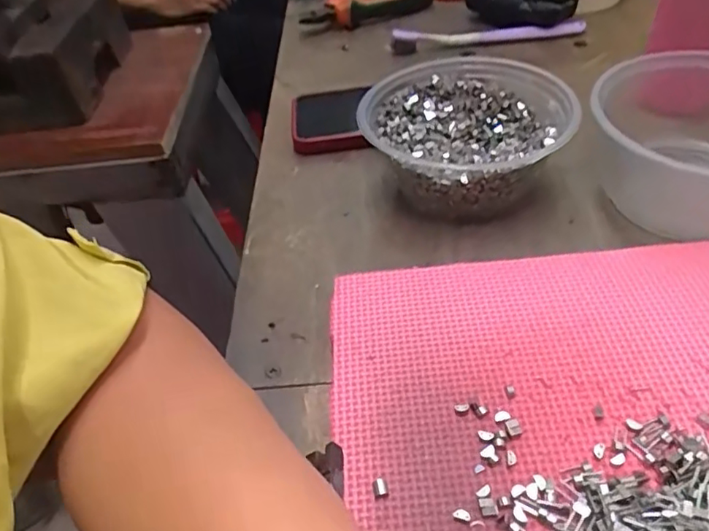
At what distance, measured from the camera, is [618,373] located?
266 millimetres

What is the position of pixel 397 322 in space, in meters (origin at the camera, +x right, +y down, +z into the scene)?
(0.023, 0.030, 0.299)

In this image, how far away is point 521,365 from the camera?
274mm

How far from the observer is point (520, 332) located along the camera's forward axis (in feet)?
0.946

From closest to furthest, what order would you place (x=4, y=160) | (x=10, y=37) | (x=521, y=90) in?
(x=521, y=90)
(x=10, y=37)
(x=4, y=160)

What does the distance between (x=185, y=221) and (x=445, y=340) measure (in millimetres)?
433

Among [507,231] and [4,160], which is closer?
[507,231]

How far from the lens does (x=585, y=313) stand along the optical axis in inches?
11.53

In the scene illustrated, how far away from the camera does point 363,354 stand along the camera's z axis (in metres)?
0.288

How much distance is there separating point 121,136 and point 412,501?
0.477m

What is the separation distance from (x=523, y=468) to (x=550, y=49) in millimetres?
451

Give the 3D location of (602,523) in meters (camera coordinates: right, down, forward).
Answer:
(0.095, 0.098, 0.216)

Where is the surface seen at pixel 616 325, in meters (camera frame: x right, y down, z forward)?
(0.132, 0.030, 0.285)

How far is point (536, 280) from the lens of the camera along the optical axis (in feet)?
1.031

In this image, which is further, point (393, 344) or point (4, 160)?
point (4, 160)

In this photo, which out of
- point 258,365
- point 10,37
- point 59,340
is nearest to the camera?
point 59,340

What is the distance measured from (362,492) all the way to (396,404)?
44 millimetres

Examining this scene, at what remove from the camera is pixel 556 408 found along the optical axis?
0.840ft

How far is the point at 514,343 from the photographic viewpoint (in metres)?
0.283

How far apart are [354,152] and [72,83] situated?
312mm

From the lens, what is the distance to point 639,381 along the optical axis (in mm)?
262

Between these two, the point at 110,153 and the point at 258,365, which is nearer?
the point at 258,365
